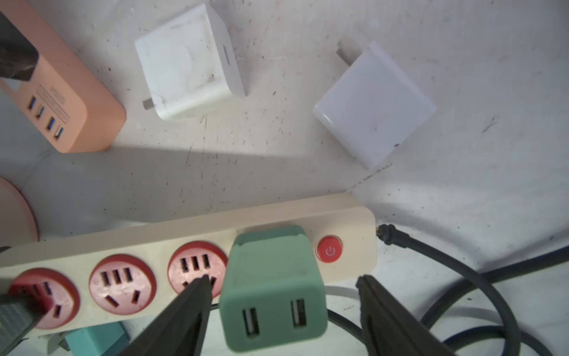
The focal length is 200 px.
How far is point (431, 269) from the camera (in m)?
0.150
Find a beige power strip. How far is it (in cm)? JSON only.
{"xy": [330, 215], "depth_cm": 11.6}
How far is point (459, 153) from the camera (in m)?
0.135
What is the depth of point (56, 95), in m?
0.152
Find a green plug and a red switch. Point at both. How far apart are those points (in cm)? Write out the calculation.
Green plug: at (273, 312), depth ≈ 7.7 cm
Red switch: at (329, 250), depth ≈ 11.8 cm
Gap in the image plane ≈ 3.2 cm
Depth gap = 11.8 - 7.7 = 4.1 cm
Total distance = √(gap in the image plane² + depth gap²) = √(3.2² + 4.1²) = 5.2 cm
